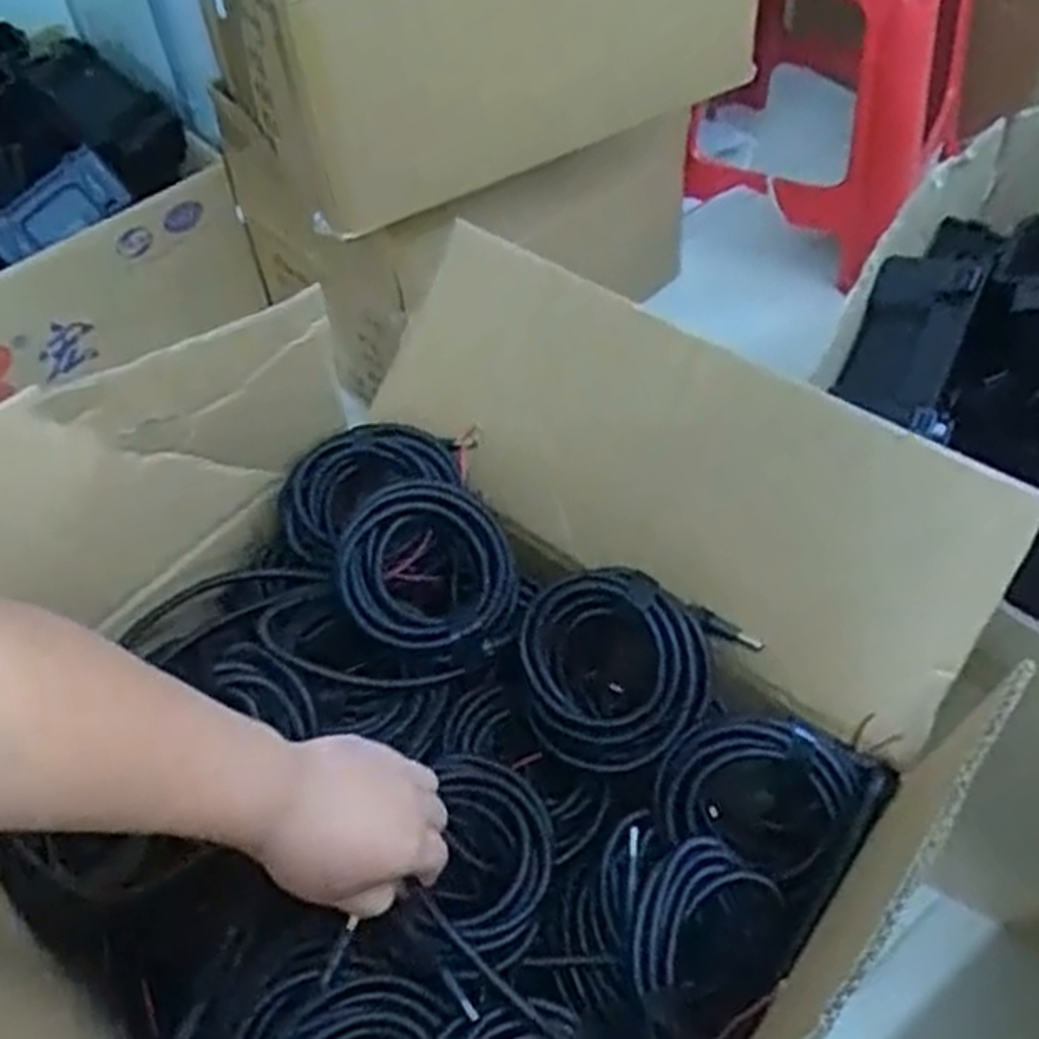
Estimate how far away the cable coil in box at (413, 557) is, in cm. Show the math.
Endpoints: (331, 572), (517, 573)
True span ≈ 11.9 cm
Span in the image = √((517 - 331)² + (573 - 572)²) = 186 px
Focal length ≈ 1110 px
Depth = focal length × true span / span in the image = 1110 × 11.9 / 186 = 71.0 cm
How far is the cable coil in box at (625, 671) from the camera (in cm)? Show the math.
Endpoints: (613, 568), (613, 775)
True span ≈ 12.6 cm
Span in the image = 775 - 568 = 207 px
Depth = focal length × true span / span in the image = 1110 × 12.6 / 207 = 67.6 cm
